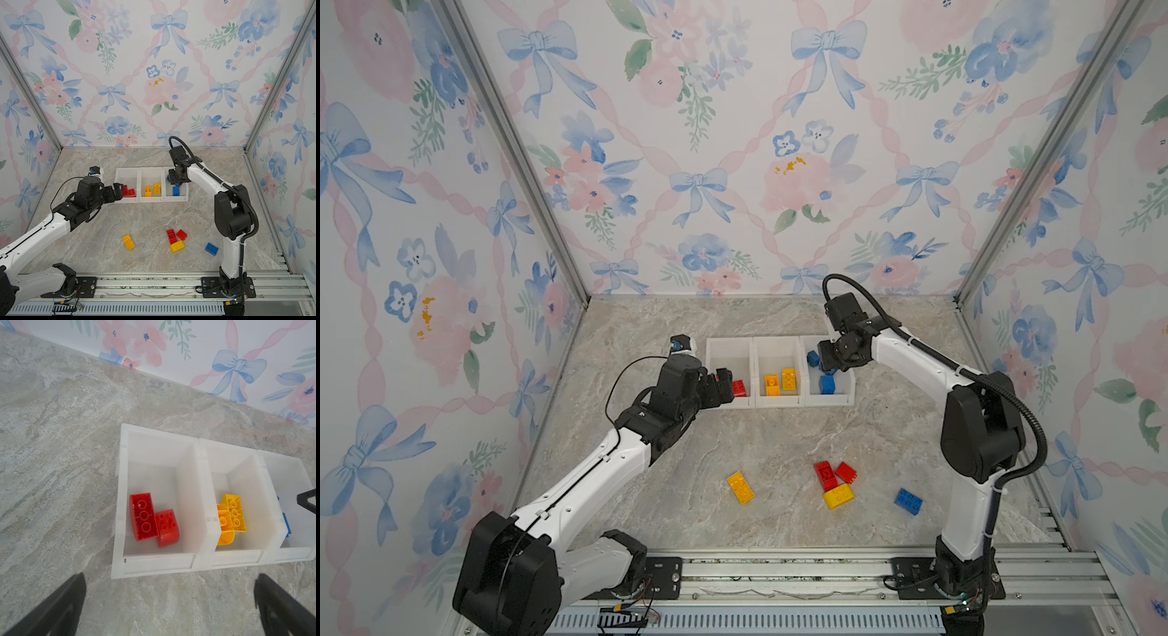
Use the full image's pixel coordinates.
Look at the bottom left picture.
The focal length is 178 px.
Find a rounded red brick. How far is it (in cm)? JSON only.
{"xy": [167, 528], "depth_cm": 26.6}
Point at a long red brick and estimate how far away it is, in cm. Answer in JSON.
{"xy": [144, 517], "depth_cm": 26.7}
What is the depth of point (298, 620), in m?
0.063
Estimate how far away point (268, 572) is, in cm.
32.3
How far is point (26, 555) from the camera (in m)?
0.214
